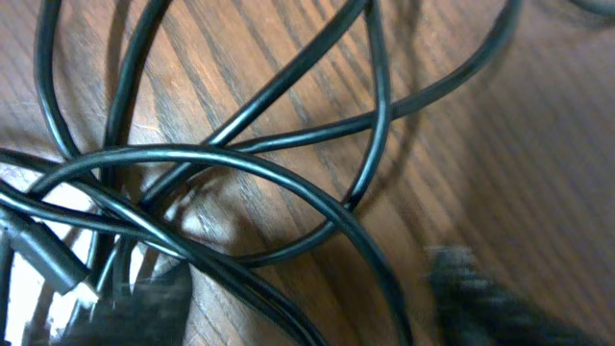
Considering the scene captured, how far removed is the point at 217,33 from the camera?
0.118 meters

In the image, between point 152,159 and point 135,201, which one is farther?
point 135,201

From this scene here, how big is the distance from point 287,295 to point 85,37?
12.3 cm

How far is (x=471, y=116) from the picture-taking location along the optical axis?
120 mm

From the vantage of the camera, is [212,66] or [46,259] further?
[212,66]

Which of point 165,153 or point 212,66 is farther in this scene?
point 212,66

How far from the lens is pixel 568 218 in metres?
0.121

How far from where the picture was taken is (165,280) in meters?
0.079

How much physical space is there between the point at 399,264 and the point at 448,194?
0.033m

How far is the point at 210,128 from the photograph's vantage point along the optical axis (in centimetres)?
11.6

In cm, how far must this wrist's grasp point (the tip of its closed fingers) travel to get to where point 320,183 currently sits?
3.9

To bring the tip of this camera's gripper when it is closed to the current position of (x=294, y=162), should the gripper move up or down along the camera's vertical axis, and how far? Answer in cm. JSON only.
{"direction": "up", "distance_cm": 3.8}

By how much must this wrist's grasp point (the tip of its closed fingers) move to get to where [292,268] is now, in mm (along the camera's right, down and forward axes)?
(-4, 1, 21)

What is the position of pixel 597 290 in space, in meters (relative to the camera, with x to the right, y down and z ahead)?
(0.113, 0.046, 0.120)

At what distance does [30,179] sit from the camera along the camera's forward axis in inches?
4.40

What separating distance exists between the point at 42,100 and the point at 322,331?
12.9cm

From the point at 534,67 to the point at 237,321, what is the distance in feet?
0.494

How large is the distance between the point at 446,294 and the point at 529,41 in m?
0.105

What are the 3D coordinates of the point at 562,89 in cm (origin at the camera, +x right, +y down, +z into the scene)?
(10.2, -3.2, 12.2)

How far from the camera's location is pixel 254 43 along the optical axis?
0.388ft

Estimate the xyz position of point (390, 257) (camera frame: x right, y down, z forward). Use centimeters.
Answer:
(3.2, 3.2, 11.7)

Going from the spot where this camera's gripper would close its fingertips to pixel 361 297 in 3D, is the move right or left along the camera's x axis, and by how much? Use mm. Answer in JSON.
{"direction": "right", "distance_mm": 21}

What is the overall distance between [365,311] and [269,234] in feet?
0.151

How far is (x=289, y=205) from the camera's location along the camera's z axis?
0.382 feet

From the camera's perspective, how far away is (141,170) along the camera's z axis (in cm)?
11.4
